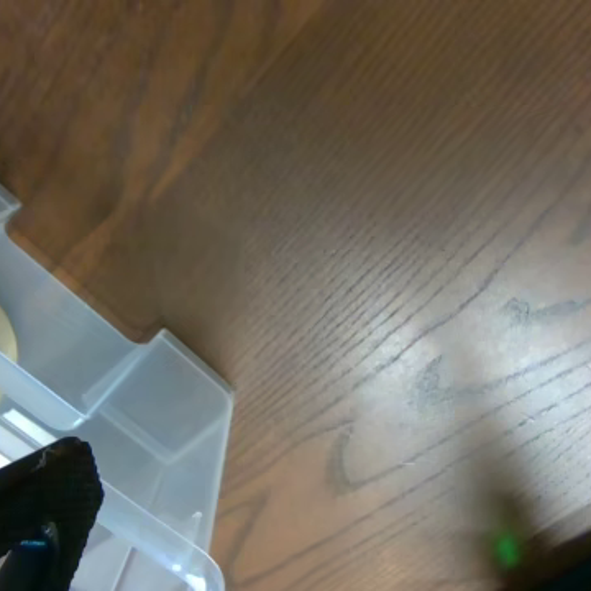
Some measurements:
For the fingers to line up with the container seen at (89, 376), the hand should shift 163 millimeters to the left.
The approach-axis offset between the TCP and the container is 210 millimeters.
